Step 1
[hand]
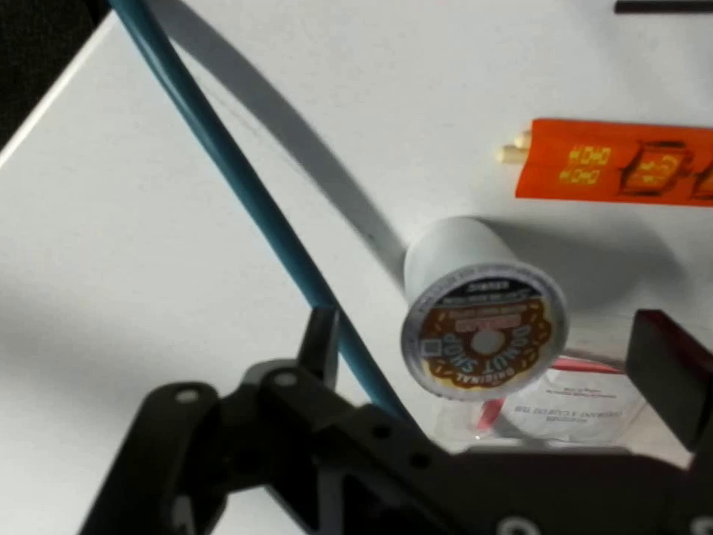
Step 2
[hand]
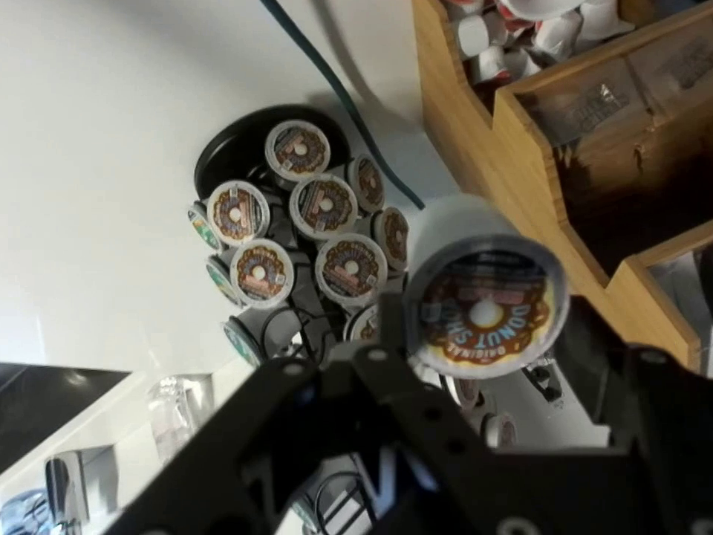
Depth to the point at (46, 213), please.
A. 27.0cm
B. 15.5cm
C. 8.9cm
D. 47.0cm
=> D. 47.0cm
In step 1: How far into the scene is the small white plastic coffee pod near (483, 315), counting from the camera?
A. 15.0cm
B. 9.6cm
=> A. 15.0cm
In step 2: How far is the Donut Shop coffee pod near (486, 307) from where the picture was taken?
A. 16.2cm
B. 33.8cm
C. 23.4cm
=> A. 16.2cm
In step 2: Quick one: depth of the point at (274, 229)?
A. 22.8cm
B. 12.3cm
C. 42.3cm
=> C. 42.3cm
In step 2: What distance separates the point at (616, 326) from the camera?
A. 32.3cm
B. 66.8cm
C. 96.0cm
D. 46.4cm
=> A. 32.3cm
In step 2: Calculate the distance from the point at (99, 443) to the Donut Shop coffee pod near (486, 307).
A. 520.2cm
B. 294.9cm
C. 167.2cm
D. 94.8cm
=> D. 94.8cm
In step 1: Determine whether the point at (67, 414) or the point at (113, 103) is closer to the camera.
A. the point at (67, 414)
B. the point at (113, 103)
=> B. the point at (113, 103)
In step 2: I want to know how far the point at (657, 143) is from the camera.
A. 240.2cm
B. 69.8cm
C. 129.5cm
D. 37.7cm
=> D. 37.7cm
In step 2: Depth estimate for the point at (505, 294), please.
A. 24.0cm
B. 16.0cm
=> B. 16.0cm
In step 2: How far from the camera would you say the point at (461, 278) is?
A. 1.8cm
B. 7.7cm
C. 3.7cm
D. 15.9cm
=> D. 15.9cm
